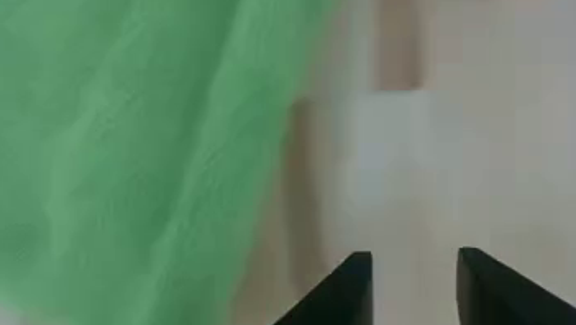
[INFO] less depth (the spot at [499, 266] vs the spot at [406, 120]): the spot at [499, 266]
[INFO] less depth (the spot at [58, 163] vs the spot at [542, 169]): the spot at [542, 169]
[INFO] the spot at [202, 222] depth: 6.6 in
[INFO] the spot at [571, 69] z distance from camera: 5.7 in
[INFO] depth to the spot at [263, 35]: 6.5 in
